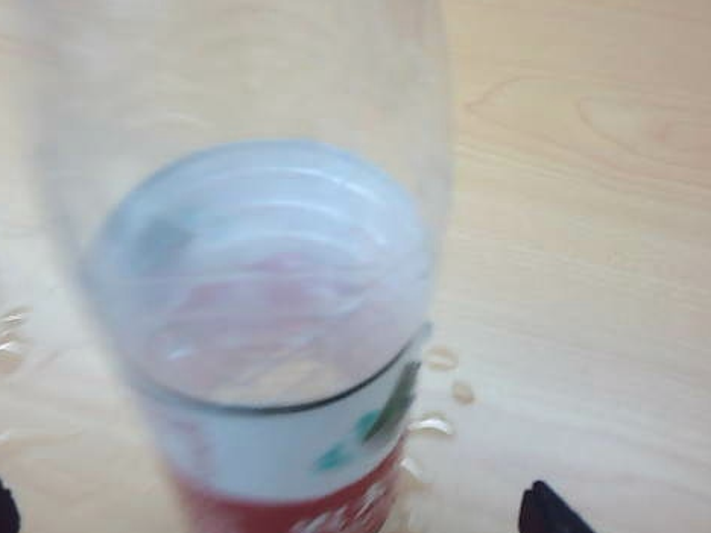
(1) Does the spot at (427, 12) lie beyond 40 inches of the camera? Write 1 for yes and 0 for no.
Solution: 0
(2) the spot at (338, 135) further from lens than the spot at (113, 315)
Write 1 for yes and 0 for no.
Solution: 1
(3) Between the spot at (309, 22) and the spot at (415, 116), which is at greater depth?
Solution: The spot at (309, 22)
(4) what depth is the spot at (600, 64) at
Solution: Roughly 15.7 inches
